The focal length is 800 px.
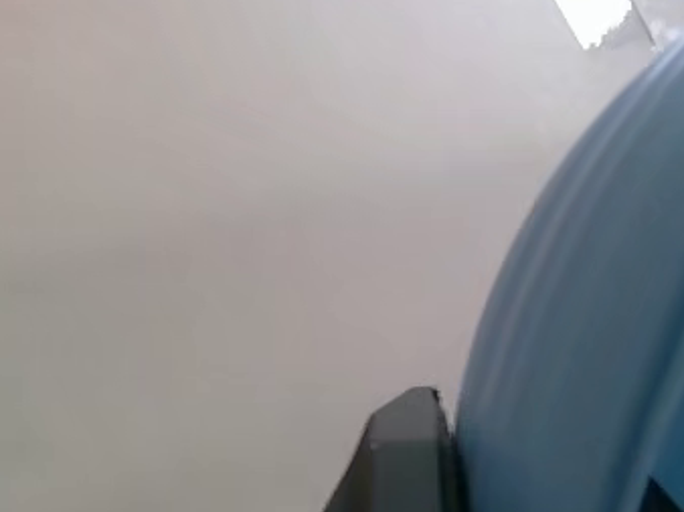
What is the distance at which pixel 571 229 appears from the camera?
0.238 feet

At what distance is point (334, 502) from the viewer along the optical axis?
71 millimetres

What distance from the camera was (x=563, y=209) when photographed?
77mm

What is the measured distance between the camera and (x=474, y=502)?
0.069 m

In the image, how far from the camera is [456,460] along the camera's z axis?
2.99 inches

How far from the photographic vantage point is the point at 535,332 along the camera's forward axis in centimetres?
6.9

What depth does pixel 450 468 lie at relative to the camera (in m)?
0.073

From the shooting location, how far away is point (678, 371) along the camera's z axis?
0.054 meters

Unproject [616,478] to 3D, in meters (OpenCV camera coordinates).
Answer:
(0.020, 0.016, 0.055)

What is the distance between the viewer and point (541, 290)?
72 millimetres
